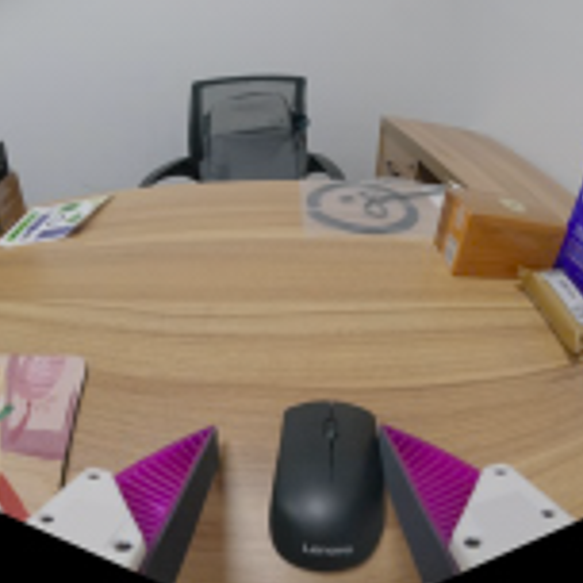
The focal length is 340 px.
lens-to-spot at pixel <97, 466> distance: 17.0 centimeters.
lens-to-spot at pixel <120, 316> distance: 27.9 centimeters.
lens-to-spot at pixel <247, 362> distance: 24.4 centimeters.
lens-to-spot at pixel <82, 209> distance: 47.2 centimeters.
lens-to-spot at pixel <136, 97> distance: 131.1 centimeters.
